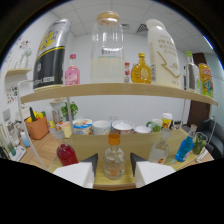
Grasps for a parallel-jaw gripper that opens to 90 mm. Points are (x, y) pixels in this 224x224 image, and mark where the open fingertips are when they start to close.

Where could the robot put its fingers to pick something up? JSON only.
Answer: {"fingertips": [[99, 153], [130, 153]]}

